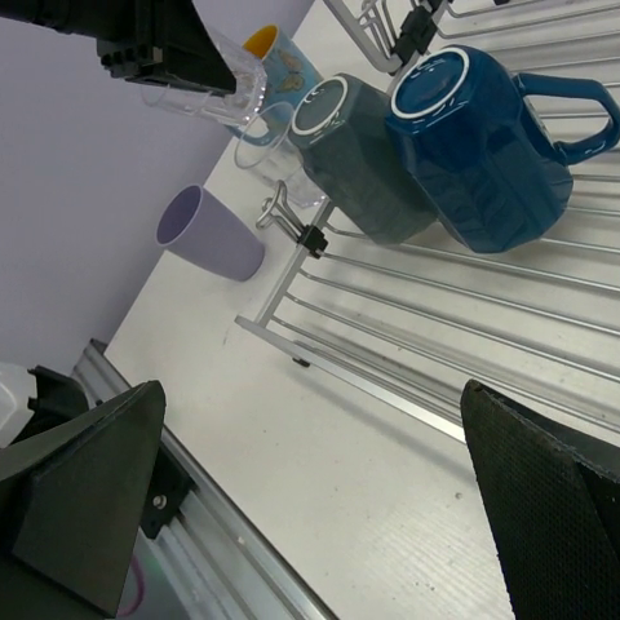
Where should a robot be, left or right of the dark blue mug, to push it away from the side edge of the picture it's nearest? right
With pixel x growing to the right, is the x of the purple cup minus the x of the dark blue mug negative or positive? negative
If the purple cup were dragged vertically to the bottom of the photo, would the bottom-right quarter contain it? no
Suppose you list the objects from nearest to farthest relative to the camera. Is the purple cup listed later than the dark blue mug? yes
If the two objects were actually the same size, which would look bigger in the image, the purple cup or the dark blue mug? the dark blue mug
